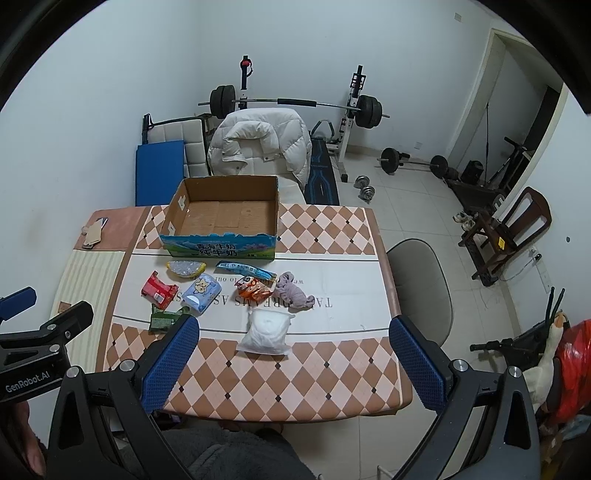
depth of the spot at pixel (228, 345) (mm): 516
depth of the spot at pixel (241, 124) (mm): 1065
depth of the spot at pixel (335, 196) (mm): 1757
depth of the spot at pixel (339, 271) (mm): 666
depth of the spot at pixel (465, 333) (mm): 1251
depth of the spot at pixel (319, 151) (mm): 2023
